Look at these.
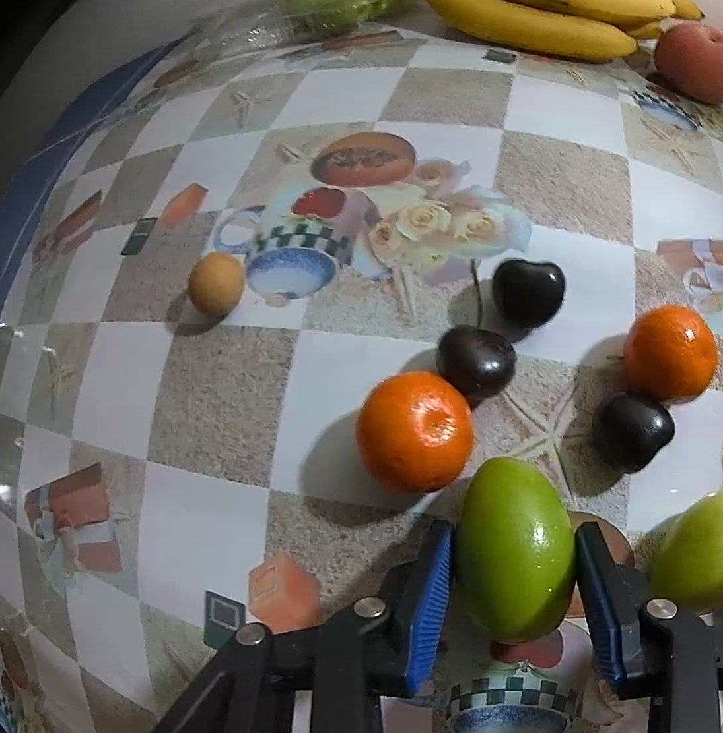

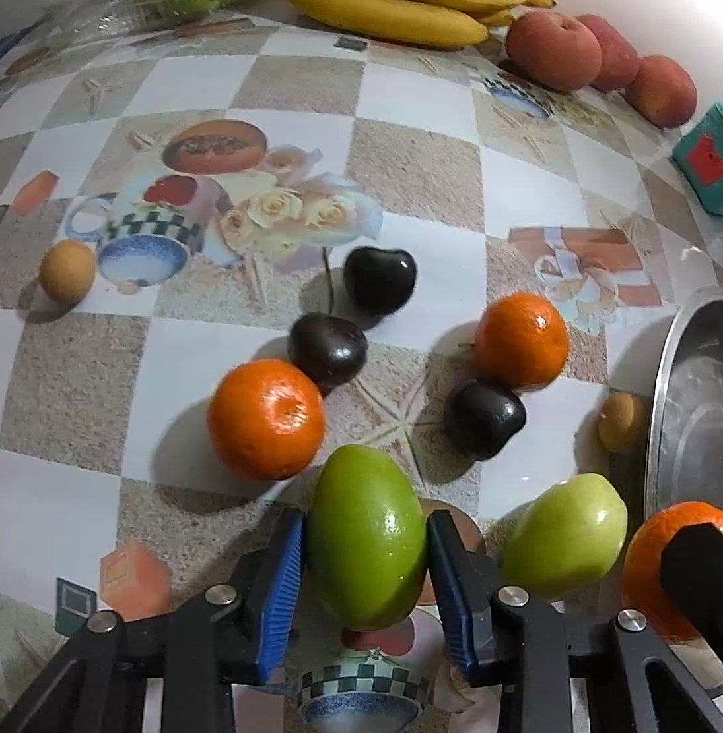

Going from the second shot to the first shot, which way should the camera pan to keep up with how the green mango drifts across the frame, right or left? right
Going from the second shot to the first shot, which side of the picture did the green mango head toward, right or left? right
